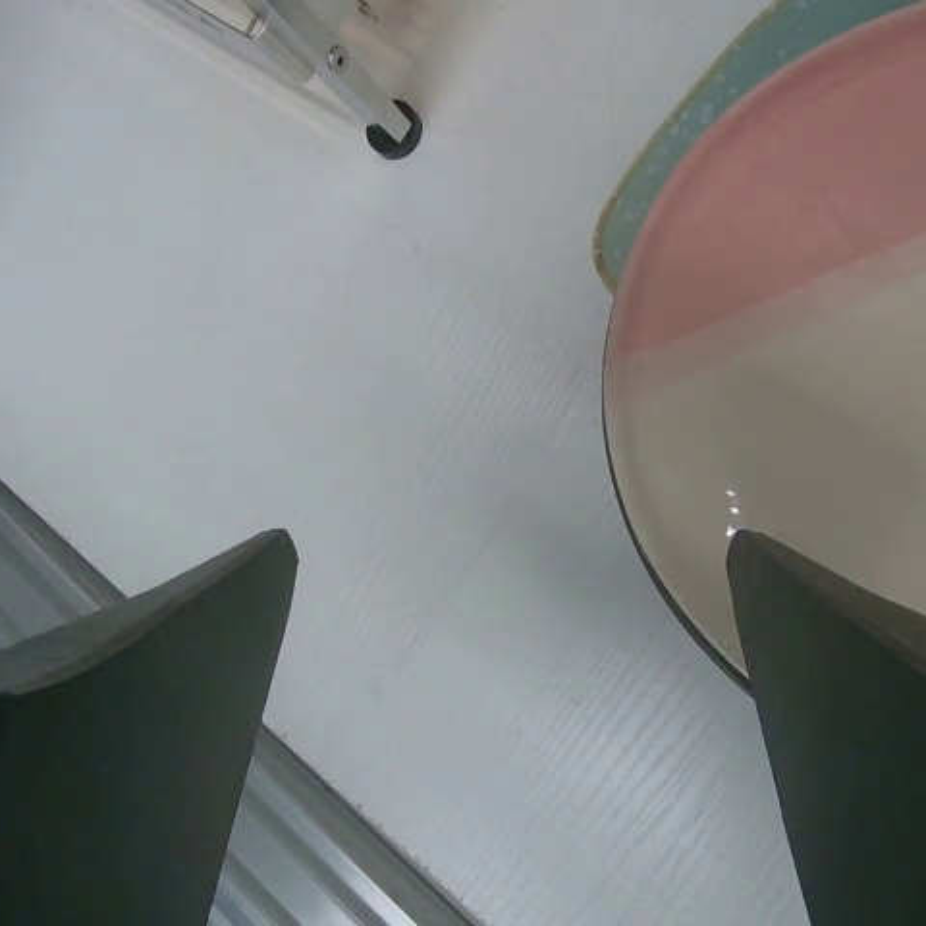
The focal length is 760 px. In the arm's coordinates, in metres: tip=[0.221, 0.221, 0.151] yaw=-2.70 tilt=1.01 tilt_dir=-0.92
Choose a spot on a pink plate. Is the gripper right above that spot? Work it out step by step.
Pink plate: pixel (867, 352)
Going straight down, the gripper lands at: (627, 555)
Error right in the picture ≈ 0.077 m
Error up in the picture ≈ 0.056 m
Picture right, in the arm's axes = (cos(yaw), sin(yaw)) = (cos(-2.70), sin(-2.70)) = (-0.904, -0.427)
Picture up, in the arm's axes = (-sin(yaw), cos(yaw)) = (0.427, -0.904)
Move = error right × picture right + error up × picture up = 0.077 × (-0.904, -0.427) + 0.056 × (0.427, -0.904) = (-0.046, -0.084) m
New position = tip + move = (0.221, 0.221) + (-0.046, -0.084) = (0.175, 0.137) m
Length of the move = √((-0.046)² + (-0.084)²) = 0.096 m
Lined up (within 0.02 m)? 0.096 ≥ 0.02, so no
